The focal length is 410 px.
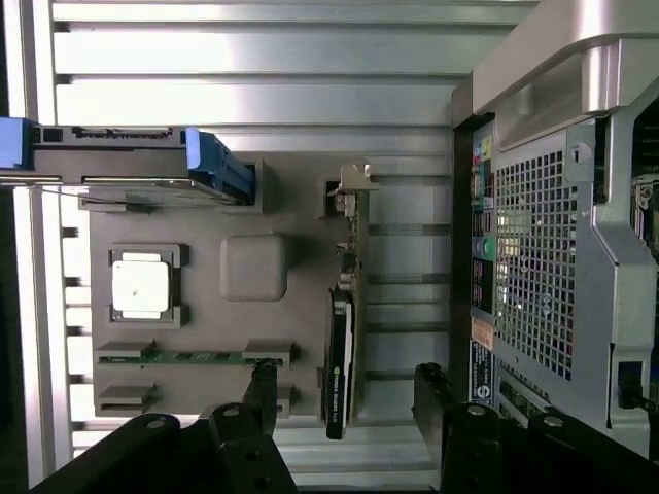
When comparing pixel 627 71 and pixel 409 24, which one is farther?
pixel 409 24

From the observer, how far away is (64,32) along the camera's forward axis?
1.039 feet

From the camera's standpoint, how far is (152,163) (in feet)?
0.546

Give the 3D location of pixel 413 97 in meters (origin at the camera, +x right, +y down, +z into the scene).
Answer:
(0.067, -0.122, 0.320)

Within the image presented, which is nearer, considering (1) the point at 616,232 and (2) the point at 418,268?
(1) the point at 616,232

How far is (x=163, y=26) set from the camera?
0.315 metres

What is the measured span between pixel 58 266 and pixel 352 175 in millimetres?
265

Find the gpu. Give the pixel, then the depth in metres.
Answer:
(339,356), 0.248 metres

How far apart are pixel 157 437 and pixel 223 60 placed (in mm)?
301

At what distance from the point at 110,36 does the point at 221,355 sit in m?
0.265

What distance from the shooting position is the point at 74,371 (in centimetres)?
32.8

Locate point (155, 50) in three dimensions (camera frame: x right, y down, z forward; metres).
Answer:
(-0.136, -0.158, 0.316)

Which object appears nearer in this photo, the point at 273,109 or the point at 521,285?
the point at 521,285

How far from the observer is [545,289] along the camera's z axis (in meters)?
0.214

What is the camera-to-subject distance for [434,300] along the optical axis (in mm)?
330

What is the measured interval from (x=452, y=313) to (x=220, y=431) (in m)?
0.254

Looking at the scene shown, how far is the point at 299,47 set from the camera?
31.6cm

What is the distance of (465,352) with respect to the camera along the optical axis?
317mm
